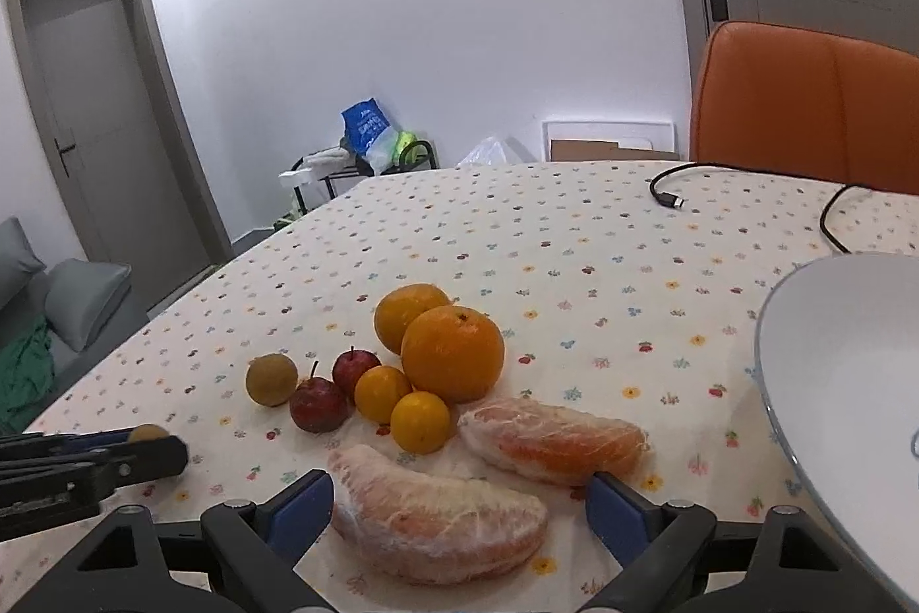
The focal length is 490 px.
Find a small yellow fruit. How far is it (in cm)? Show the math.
Pixel: (379, 390)
Edge pixels: (364, 415), (396, 369)
Size in the image = √((396 - 364)² + (415 - 369)²) = 56 px
Physical size ≈ 2.5 cm
Distance = focal length · physical size / size in the image = 490 · 2.5 / 56 = 21.9 cm
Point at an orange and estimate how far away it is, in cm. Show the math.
Pixel: (452, 354)
Edge pixels: (407, 331), (500, 374)
Size in the image = √((500 - 407)² + (374 - 331)²) = 102 px
Physical size ≈ 4.3 cm
Distance = focal length · physical size / size in the image = 490 · 4.3 / 102 = 20.7 cm
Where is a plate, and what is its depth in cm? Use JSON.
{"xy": [863, 342], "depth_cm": 16.9}
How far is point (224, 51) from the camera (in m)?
1.98
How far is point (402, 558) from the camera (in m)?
0.14
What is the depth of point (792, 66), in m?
0.41
